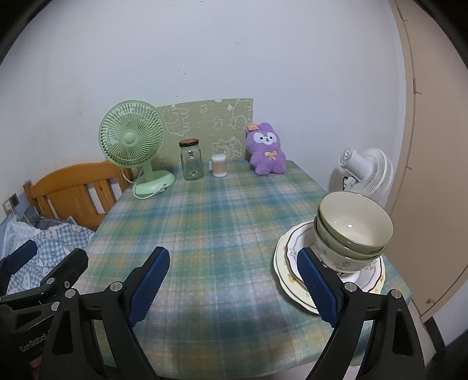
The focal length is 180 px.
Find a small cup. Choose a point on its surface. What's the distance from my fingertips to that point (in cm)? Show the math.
Where the fingertips would meet: pixel (234, 250), depth ≈ 12.9 cm
Small cup: pixel (218, 165), depth ≈ 64.0 cm
Ahead = object depth − fingertip depth = 64.0 − 12.9 = 51.1 cm
Right of the fingertips ≈ -5.2 cm
Down from the fingertips ≈ -16.2 cm
Distance = √(ahead² + right² + down²) = √(51.1² + (-5.2)² + (-16.2)²) = 53.9 cm
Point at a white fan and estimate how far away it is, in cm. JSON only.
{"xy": [369, 168], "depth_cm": 64.3}
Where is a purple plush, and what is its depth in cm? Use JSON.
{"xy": [268, 158], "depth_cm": 63.5}
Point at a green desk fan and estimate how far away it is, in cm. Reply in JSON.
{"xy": [132, 129], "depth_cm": 43.4}
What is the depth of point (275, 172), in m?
0.657
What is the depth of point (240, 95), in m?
0.641
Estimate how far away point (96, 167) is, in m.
0.659
